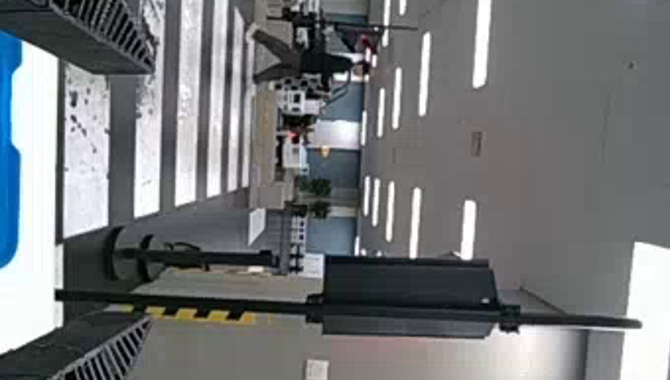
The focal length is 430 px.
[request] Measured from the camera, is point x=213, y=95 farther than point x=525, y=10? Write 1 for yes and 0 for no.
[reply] 1
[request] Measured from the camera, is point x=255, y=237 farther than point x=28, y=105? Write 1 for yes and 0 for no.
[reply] 1
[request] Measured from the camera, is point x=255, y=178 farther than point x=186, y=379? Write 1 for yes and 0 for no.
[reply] 1
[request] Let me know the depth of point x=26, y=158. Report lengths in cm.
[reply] 53 cm
